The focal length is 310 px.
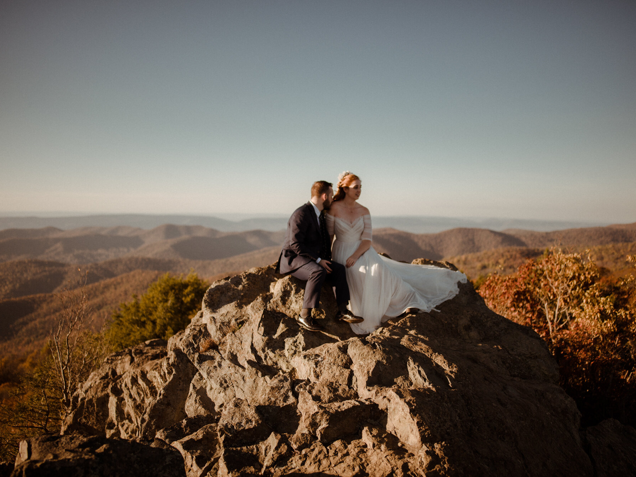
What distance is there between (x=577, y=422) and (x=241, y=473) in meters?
5.39

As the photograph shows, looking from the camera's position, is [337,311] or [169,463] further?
[337,311]

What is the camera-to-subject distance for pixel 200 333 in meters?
7.92

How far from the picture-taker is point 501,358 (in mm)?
6034

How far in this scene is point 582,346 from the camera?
10242mm

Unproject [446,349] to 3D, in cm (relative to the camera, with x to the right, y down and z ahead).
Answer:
(233, 202, 550)

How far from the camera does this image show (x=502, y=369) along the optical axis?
5.75 metres

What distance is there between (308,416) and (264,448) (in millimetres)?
679

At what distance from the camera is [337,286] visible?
22.6ft

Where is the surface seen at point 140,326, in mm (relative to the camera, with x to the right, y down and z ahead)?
(-14215, 7116, 24946)

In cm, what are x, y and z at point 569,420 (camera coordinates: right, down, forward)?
(410, 297, 491)

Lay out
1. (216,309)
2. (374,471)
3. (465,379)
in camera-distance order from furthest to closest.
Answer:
1. (216,309)
2. (465,379)
3. (374,471)

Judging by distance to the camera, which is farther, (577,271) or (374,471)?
(577,271)

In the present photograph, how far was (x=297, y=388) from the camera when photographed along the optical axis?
5008mm

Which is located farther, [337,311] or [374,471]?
[337,311]

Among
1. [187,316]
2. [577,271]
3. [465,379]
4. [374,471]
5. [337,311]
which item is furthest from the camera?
[187,316]

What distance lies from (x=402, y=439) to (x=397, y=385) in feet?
2.24

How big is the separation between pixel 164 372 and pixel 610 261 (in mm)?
41264

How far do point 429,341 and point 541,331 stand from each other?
13.3 meters

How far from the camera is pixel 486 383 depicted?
15.8ft

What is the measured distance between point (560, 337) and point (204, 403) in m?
12.8

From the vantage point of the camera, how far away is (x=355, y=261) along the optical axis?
23.8ft

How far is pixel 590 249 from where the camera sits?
1444 centimetres
